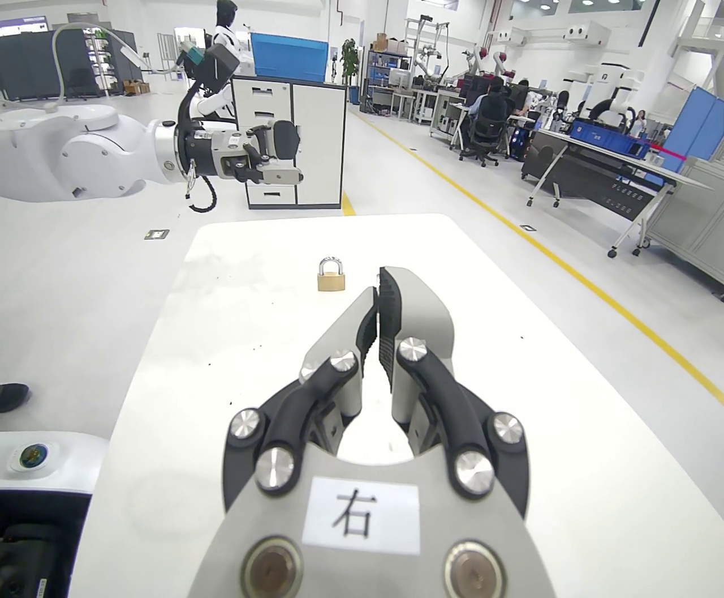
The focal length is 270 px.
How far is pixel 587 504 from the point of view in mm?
231

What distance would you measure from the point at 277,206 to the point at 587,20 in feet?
23.363

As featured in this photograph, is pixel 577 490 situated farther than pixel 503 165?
No

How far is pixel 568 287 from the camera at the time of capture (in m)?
1.714

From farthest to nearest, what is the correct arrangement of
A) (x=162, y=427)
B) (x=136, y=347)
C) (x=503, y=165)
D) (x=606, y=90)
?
(x=503, y=165) → (x=606, y=90) → (x=136, y=347) → (x=162, y=427)

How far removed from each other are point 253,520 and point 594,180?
3231 mm

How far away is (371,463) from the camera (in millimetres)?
257

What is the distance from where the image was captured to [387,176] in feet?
10.739

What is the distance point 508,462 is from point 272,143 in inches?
17.53

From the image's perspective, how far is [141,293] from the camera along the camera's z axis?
136.1 centimetres

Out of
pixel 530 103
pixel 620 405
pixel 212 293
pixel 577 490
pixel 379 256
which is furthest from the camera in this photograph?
pixel 530 103

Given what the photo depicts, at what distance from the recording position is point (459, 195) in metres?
2.929

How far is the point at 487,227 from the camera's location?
232.4 cm

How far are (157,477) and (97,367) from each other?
1202mm

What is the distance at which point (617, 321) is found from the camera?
148.9 centimetres

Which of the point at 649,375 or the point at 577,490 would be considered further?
the point at 649,375

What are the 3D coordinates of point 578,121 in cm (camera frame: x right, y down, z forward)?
(205.8, -158.8, 246.7)

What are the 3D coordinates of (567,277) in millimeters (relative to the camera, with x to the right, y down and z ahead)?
(1384, -57, 1804)

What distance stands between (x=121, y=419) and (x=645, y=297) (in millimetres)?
2556

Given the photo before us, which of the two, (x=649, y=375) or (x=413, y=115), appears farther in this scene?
(x=413, y=115)

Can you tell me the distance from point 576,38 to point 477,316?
7520mm

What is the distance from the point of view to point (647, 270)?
6.372 feet

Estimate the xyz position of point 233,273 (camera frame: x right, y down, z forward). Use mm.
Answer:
(-241, -22, 485)
